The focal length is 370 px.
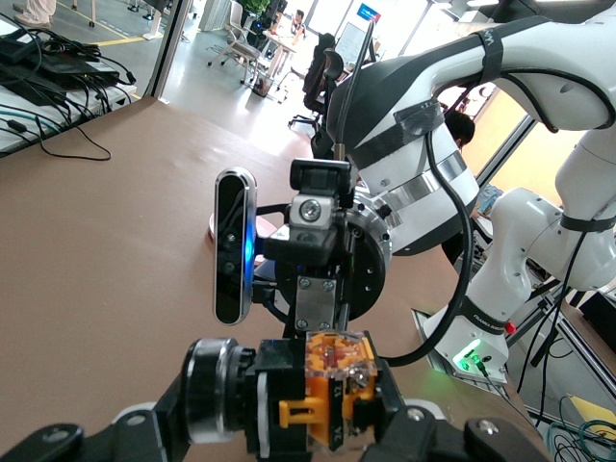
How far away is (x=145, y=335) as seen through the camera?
54.2 centimetres

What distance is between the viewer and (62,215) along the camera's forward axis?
656 mm

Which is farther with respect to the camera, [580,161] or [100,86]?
[100,86]

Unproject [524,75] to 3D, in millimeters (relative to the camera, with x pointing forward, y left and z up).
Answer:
(389, -224, 168)

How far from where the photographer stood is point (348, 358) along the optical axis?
0.130 metres

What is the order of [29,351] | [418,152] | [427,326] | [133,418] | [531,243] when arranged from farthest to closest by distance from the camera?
[427,326] > [531,243] > [29,351] > [418,152] > [133,418]

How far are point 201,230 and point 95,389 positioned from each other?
1.389 feet

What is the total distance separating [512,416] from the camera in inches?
32.25

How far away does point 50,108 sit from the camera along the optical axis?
0.900 meters

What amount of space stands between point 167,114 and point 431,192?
3.810 ft

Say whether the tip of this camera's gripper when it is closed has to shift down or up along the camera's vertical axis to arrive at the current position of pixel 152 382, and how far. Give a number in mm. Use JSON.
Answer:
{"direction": "down", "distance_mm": 133}

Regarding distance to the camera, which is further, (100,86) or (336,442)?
(100,86)

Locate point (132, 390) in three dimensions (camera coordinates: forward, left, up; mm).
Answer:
(471, 227, -197)

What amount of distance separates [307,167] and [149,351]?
0.434 meters

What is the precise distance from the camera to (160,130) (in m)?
1.139

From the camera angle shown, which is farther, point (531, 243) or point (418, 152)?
point (531, 243)

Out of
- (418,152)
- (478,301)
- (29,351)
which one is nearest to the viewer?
(418,152)

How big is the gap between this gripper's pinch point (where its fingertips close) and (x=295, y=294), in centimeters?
8.9

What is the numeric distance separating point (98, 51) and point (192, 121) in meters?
0.367

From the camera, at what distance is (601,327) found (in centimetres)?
163.4

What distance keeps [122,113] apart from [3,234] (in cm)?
66.6

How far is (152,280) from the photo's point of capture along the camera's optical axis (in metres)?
0.635

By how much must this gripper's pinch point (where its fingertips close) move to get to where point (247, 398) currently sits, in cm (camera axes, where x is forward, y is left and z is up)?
(-4.6, 1.0, 1.0)

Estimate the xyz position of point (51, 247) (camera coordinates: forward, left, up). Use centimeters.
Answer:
(58.7, 41.2, -2.0)

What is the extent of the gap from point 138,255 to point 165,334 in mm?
178

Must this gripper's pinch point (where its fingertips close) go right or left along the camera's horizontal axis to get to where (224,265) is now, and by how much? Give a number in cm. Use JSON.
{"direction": "left", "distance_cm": 3.7}

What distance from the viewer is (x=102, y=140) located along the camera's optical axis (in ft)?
3.044
